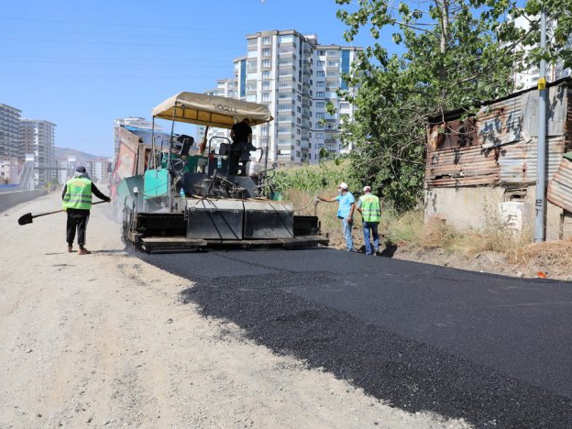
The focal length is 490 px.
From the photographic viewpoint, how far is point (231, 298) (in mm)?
4860

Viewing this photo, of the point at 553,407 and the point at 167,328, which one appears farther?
the point at 167,328

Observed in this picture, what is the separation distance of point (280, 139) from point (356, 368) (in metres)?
74.7

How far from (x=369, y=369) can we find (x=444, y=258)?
6258mm

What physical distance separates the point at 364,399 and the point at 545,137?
291 inches

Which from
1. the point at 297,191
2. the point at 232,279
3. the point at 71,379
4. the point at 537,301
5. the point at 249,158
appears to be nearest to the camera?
the point at 71,379

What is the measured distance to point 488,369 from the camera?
9.87 feet

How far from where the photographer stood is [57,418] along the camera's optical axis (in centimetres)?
258

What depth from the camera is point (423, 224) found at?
35.7 ft

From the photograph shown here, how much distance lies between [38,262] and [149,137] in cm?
596

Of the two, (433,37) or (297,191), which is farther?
(297,191)

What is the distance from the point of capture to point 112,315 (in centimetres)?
441

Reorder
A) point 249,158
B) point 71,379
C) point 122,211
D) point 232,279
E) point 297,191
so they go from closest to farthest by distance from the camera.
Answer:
point 71,379 → point 232,279 → point 249,158 → point 122,211 → point 297,191

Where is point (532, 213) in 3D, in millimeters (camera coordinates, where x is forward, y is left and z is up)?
(8768, -4462, 25)

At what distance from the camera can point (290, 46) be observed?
7620 centimetres

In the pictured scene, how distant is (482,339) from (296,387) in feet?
5.04

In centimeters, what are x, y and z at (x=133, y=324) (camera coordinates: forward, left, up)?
(417, 129, -93)

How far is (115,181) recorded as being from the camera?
14.0m

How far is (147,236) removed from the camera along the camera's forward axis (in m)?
7.81

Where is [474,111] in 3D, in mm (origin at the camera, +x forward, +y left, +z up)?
(9832, -3818, 2089)

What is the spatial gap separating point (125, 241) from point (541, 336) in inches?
308

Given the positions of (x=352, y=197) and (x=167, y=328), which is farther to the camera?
(x=352, y=197)

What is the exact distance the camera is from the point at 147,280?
5913mm
